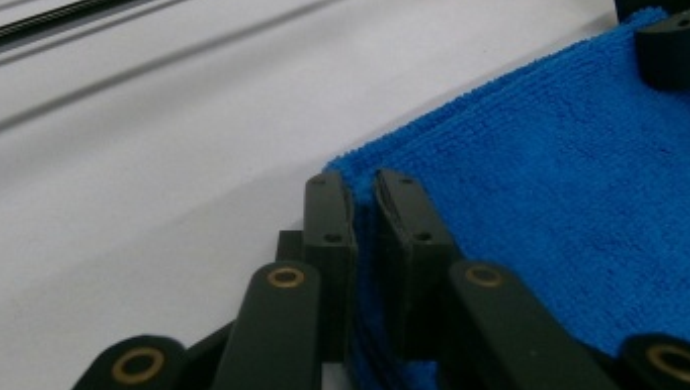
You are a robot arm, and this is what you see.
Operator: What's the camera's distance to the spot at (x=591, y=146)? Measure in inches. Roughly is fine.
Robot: about 5 inches
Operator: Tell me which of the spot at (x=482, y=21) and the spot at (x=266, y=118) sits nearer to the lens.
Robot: the spot at (x=266, y=118)
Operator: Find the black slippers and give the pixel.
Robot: not in this picture
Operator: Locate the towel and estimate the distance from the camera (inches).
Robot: (x=573, y=205), 4 inches
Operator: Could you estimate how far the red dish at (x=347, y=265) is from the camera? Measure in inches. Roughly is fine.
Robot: no red dish in view
